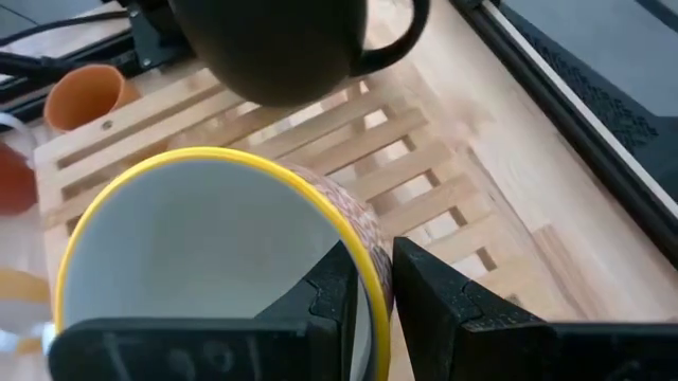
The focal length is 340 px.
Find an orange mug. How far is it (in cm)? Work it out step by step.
Position in the image: (92, 90)
Edge pixels: (44, 113), (123, 76)
Apparent span = √((123 − 44)² + (113 − 76)²) = 87 px
True span ≈ 9.0 cm
Distance = focal length × true span / apparent span = 340 × 9.0 / 87 = 35.2 cm
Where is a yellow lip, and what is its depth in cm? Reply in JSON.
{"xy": [201, 152], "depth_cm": 9.6}
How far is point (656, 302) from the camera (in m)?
0.31
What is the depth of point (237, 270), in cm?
12.3
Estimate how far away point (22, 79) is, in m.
0.48
